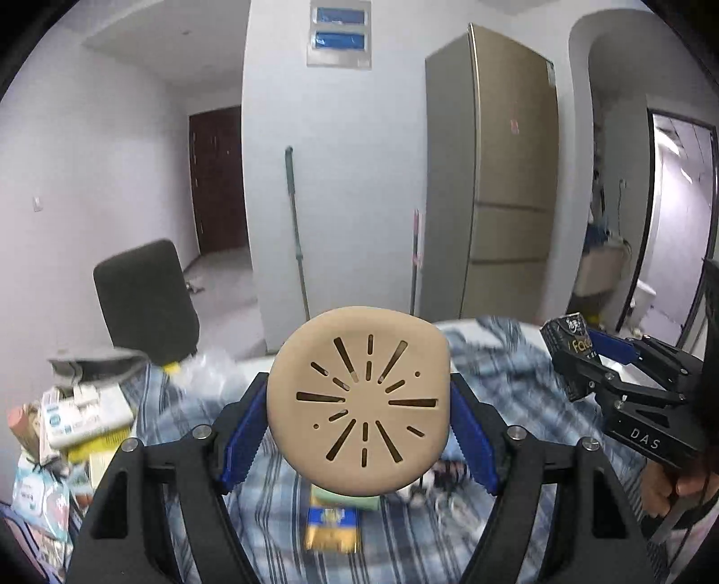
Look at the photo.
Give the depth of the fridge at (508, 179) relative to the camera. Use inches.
37.0 inches.
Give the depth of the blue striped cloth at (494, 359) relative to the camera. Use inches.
17.7 inches.
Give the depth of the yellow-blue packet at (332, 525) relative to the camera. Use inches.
8.6 inches.
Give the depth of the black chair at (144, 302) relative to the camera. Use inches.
30.3 inches.
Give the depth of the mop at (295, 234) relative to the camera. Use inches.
52.6 inches.
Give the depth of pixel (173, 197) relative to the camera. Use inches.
104.4 inches.
